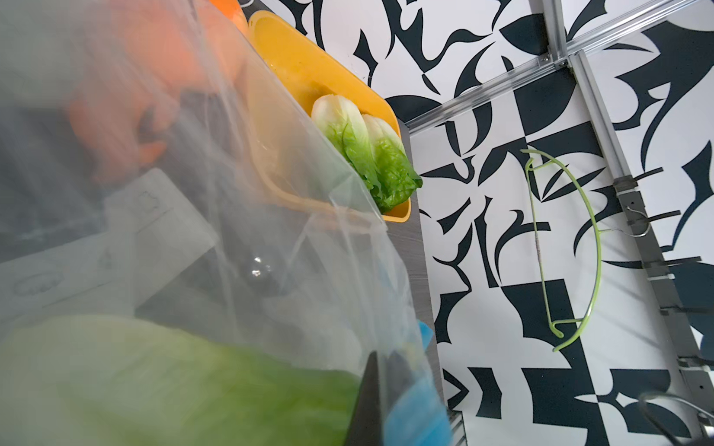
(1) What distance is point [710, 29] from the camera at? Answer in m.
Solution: The camera is 0.474 m from point [710, 29].
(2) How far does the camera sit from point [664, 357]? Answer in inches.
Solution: Around 18.8 in.
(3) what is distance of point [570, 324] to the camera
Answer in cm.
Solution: Roughly 57.6 cm.
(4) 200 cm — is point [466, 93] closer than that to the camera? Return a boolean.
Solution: true
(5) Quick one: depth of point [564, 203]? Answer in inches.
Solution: It's about 23.8 in away.
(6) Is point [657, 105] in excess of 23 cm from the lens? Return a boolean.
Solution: true
